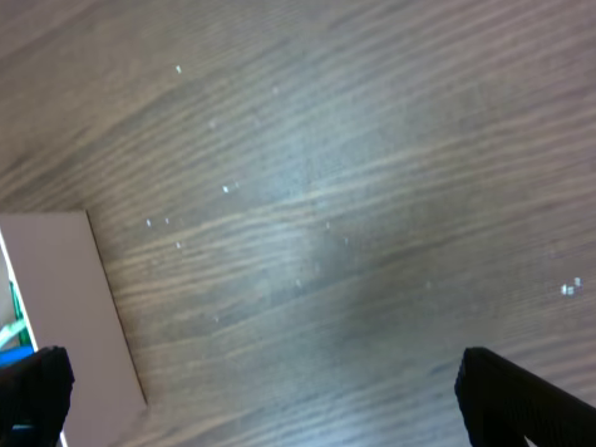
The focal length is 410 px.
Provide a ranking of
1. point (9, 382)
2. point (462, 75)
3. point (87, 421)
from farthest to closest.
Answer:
1. point (462, 75)
2. point (87, 421)
3. point (9, 382)

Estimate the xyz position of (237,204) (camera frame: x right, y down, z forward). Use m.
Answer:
(-0.051, -0.016, 0.337)

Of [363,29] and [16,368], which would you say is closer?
[16,368]

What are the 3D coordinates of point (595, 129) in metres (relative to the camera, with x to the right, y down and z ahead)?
(0.209, -0.066, 0.307)

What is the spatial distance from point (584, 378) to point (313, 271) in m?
0.209

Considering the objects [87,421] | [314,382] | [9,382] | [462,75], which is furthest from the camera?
[314,382]

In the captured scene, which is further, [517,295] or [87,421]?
[517,295]

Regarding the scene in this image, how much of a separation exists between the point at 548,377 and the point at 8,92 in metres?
0.516

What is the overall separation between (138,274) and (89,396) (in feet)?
0.344

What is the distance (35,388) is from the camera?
77mm

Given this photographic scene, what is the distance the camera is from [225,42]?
0.332 metres

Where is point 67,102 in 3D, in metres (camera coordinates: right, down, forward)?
(-0.210, -0.110, 0.350)

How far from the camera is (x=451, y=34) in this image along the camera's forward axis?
0.313m

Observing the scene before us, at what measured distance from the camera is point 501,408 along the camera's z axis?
8.2 centimetres

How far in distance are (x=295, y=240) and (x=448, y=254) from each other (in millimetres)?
117

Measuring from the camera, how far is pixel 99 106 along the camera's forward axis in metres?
0.346

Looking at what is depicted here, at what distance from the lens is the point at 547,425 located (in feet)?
0.229

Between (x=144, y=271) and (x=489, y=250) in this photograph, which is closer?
(x=489, y=250)

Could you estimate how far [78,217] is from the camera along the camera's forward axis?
0.337 m

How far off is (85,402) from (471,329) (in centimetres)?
29.2

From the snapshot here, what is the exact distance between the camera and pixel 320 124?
0.327 meters

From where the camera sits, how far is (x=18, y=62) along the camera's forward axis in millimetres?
353

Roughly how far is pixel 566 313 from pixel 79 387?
358mm
